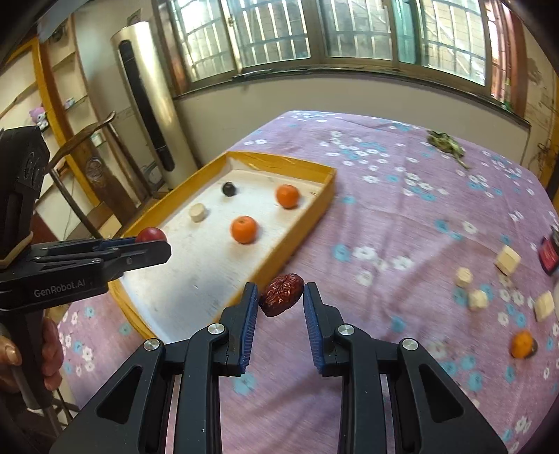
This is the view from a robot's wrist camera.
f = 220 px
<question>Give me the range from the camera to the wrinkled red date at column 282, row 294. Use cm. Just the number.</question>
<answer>11.9</answer>
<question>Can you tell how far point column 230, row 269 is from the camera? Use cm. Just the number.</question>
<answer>25.3</answer>
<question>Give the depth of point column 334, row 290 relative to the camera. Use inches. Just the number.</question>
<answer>8.3</answer>
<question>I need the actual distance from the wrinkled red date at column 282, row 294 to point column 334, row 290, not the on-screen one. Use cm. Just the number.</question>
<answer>11.0</answer>
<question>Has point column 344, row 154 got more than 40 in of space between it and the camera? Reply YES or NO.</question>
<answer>NO.</answer>
